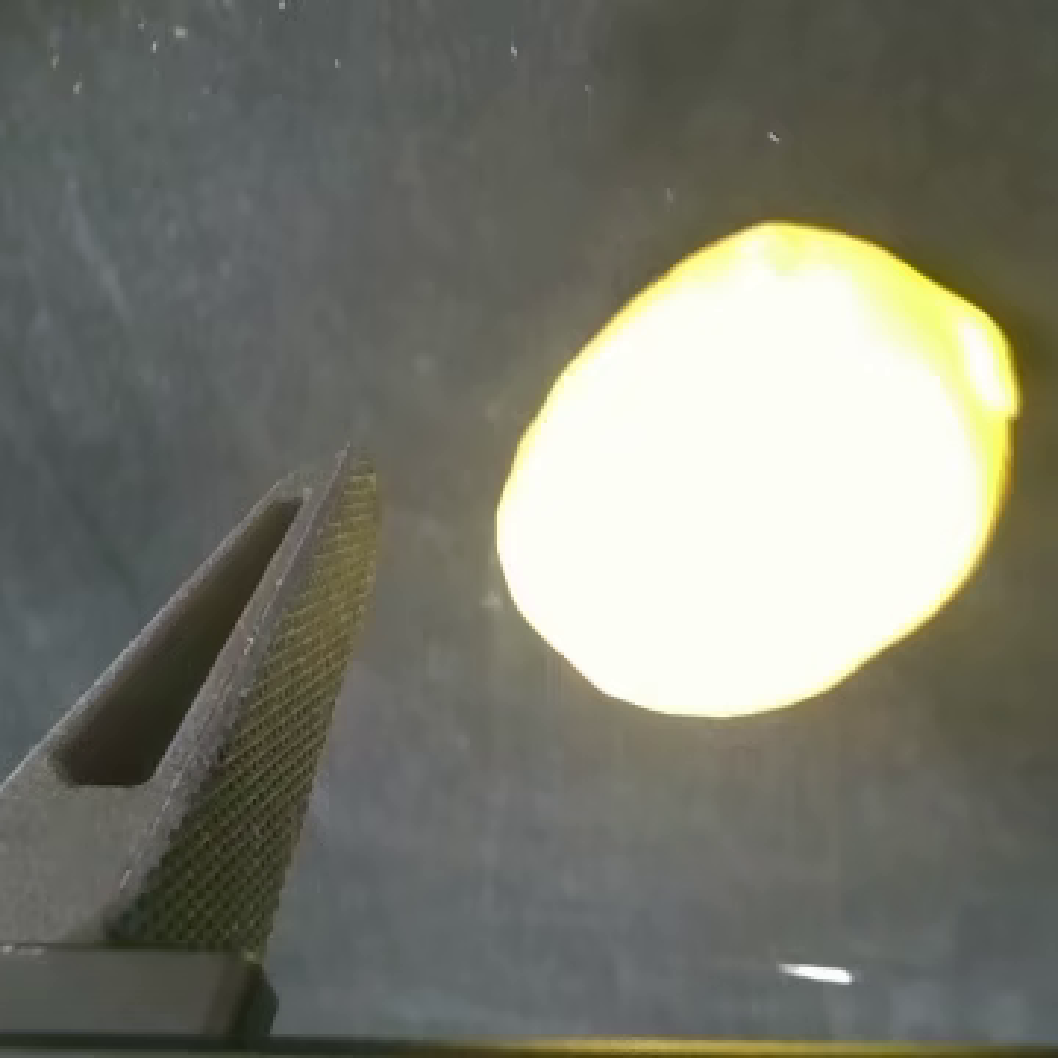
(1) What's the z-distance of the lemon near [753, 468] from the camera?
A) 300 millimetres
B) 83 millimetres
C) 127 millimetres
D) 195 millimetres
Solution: C
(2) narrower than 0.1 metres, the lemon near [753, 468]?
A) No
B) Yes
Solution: B
